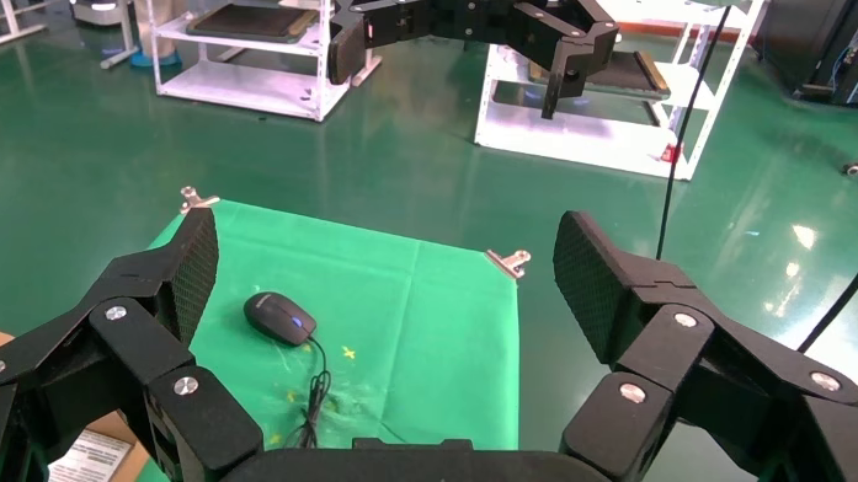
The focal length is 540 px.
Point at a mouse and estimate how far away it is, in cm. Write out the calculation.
Pixel: (277, 319)
Endpoints: (249, 298), (308, 337)
Apparent size = √((308 − 249)² + (337 − 298)²) = 71 px
Actual size ≈ 9.8 cm
Depth = focal length × actual size / apparent size = 540 × 9.8 / 71 = 74.5 cm
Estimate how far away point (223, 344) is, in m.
0.706
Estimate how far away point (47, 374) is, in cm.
9.6
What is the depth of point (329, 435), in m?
0.607
